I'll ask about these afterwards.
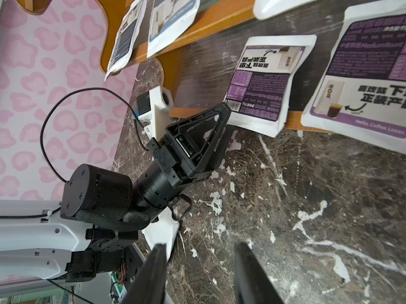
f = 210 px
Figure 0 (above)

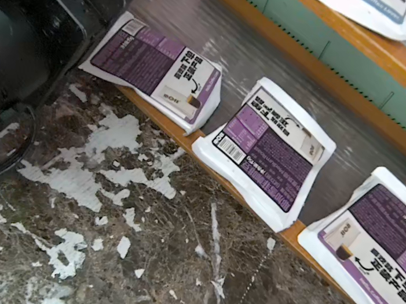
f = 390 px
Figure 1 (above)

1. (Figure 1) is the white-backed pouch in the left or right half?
right
